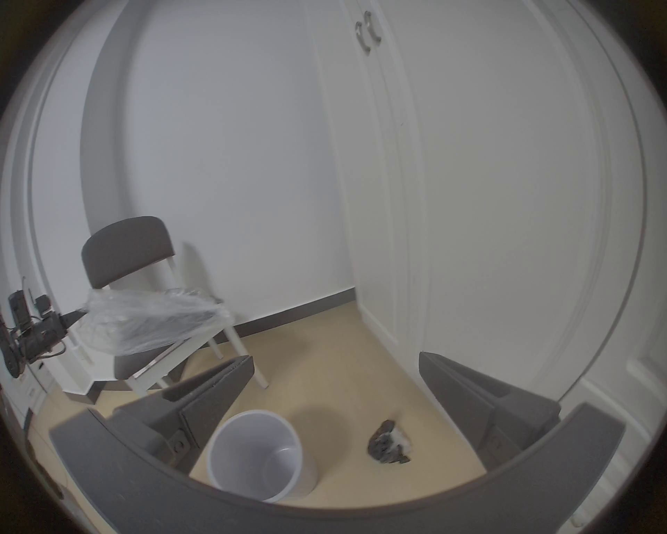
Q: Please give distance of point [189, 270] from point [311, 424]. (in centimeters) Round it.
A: 89 cm
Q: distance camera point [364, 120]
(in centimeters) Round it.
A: 39 cm
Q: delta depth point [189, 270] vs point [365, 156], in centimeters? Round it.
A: 32 cm
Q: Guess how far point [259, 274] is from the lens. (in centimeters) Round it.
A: 90 cm
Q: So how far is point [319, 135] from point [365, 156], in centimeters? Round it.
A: 50 cm
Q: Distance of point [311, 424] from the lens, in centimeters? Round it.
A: 49 cm
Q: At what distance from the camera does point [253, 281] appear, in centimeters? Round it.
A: 90 cm
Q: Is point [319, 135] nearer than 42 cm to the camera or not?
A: Nope
